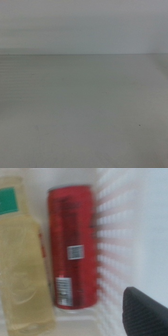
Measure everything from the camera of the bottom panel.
Q: Give me the side offset to the yellow tea bottle at pixel column 21, row 270, measured from the fingertips. Use centimeters.
A: left: 3.8
Q: What forward advance puts the fingertips level with the red can at pixel column 73, row 244 (centimeters)? Digits only.
A: 11.7
Q: Along the direction of approach, how far does the yellow tea bottle at pixel column 21, row 270 lie ahead of the tips (centimeters)? Digits only.
A: 9.9
Q: Horizontally speaking, is the red can at pixel column 73, row 244 right of the tool tip? True or false?
A: True.
